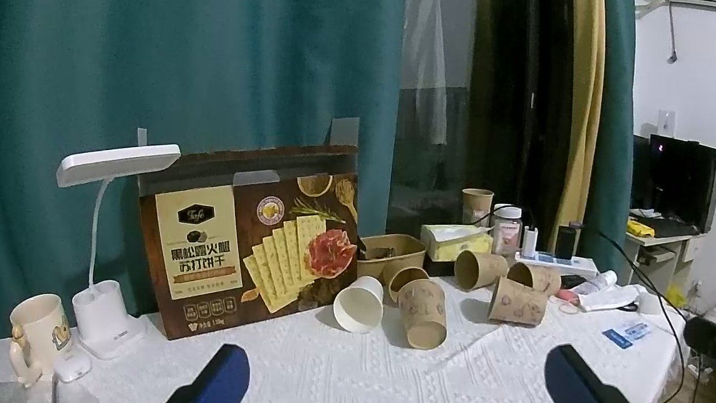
<question>If the arm carries something sideways from the white cup at (360, 303) to the white desk lamp, which direction does it move across the picture, right or left?
[A] right
[B] left</question>
<answer>[B] left</answer>
<question>To avoid crossing, the arm entering from the image's right edge should take which object, the brown printed cup at (420, 300) or the white desk lamp?
[A] the white desk lamp
[B] the brown printed cup</question>
<answer>[B] the brown printed cup</answer>
